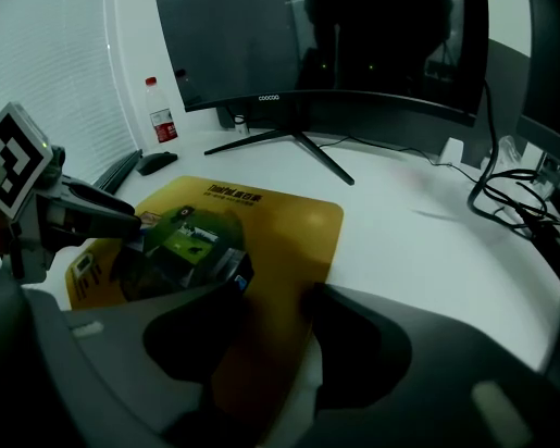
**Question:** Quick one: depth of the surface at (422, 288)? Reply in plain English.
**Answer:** The depth is 10.2 cm.

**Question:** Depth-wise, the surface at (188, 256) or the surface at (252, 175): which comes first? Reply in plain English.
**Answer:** The closer one is the surface at (188, 256).

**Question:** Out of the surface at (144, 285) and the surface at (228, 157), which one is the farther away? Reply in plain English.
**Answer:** Looks like the surface at (228, 157).

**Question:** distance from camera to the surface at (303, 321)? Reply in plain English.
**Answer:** Estimated at 10.1 cm.

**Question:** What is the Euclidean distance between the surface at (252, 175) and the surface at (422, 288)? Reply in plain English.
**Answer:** I'd say 24.5 cm.

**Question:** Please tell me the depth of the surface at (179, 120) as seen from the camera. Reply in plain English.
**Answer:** The camera is 54.7 cm from the surface at (179, 120).

